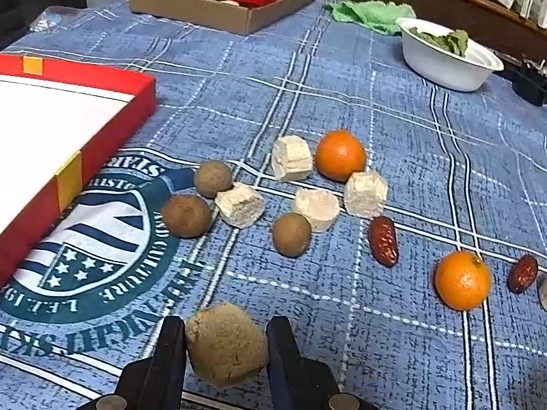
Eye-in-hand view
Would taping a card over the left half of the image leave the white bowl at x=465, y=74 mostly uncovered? yes
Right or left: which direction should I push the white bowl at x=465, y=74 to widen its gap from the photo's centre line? right
